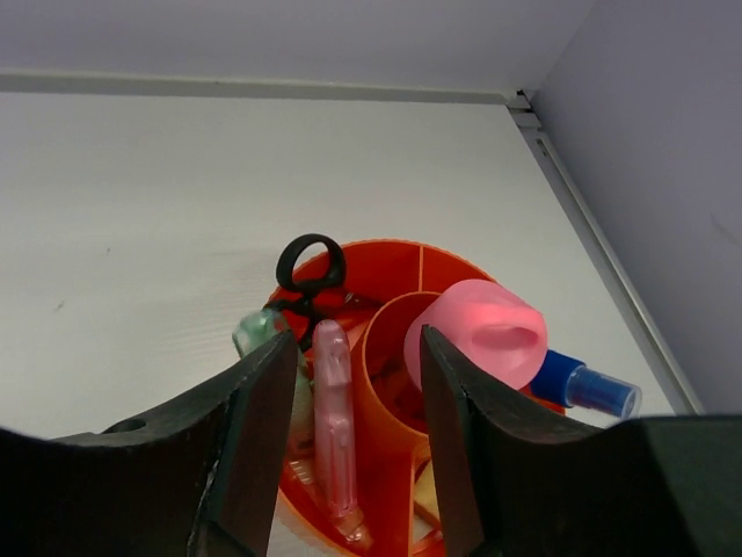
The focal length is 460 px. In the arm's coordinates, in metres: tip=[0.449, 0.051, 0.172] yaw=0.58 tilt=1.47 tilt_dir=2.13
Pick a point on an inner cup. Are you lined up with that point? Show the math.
Inner cup: pixel (388, 349)
Where the gripper would land if it went straight down: (341, 378)
Error right in the picture ≈ 0.021 m
Error up in the picture ≈ 0.018 m
Picture right, in the arm's axes = (cos(yaw), sin(yaw)) = (cos(0.58), sin(0.58)) = (0.836, 0.548)
Picture up, in the arm's axes = (-sin(yaw), cos(yaw)) = (-0.548, 0.836)
Move = error right · picture right + error up · picture up = 0.021 · (0.836, 0.548) + 0.018 · (-0.548, 0.836) = (0.008, 0.027) m
Target = tip + move = (0.449, 0.051) + (0.008, 0.027) = (0.457, 0.078) m
Distance to move = √(0.008² + 0.027²) = 0.028 m
Lined up (within 0.02 m)? 0.028 ≥ 0.02, so no
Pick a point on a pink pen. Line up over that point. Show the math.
Pink pen: pixel (334, 406)
Where the gripper would land if it went straight down: (341, 378)
Error right in the picture ≈ -0.001 m
Error up in the picture ≈ -0.009 m
Picture right, in the arm's axes = (cos(yaw), sin(yaw)) = (cos(0.58), sin(0.58)) = (0.836, 0.548)
Picture up, in the arm's axes = (-sin(yaw), cos(yaw)) = (-0.548, 0.836)
Move = error right · picture right + error up · picture up = -0.001 · (0.836, 0.548) + (-0.009) · (-0.548, 0.836) = (0.004, -0.008) m
Target = tip + move = (0.449, 0.051) + (0.004, -0.008) = (0.453, 0.043) m
Distance to move = √(0.004² + (-0.008)²) = 0.009 m
Lined up before the move (within 0.02 m)? 0.009 < 0.02, so yes
